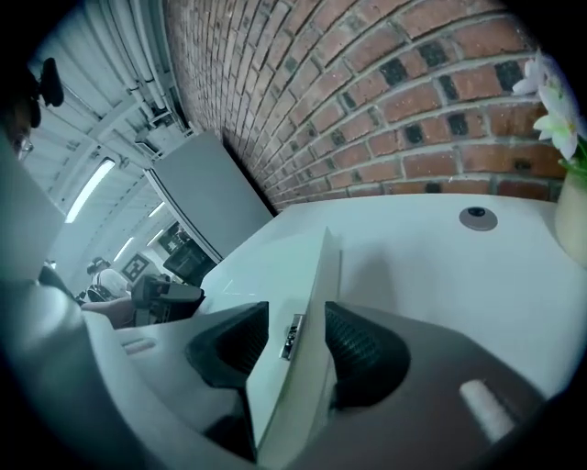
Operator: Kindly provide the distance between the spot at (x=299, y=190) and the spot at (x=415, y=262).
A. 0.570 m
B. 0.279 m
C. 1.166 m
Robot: A.
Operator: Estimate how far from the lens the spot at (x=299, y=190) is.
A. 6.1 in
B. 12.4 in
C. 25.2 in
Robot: C.
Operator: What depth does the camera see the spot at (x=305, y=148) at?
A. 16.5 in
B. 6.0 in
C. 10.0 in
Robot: A.
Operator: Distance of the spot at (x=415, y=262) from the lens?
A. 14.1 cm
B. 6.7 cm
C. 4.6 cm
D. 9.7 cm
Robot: A.
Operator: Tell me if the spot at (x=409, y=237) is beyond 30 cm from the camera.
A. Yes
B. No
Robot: B.
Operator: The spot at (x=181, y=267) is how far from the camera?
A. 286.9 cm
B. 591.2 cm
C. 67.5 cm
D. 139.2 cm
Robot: D.
